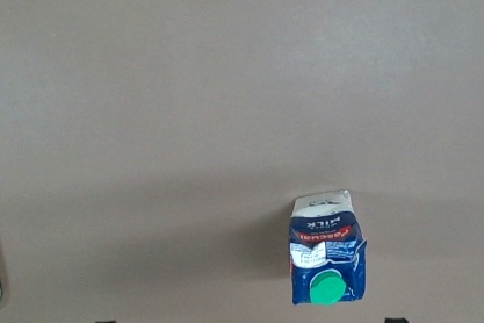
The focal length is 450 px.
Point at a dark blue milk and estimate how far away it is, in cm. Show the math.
Location: (327, 265)
Opposite edges: (288, 248), (366, 248)
Apparent size = 366 - 288 = 78 px
True size ~ 7.7 cm
Depth = focal length * true size / apparent size = 450 * 7.7 / 78 = 44.4 cm
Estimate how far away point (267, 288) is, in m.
0.625
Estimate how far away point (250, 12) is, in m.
0.569
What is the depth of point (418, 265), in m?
0.612
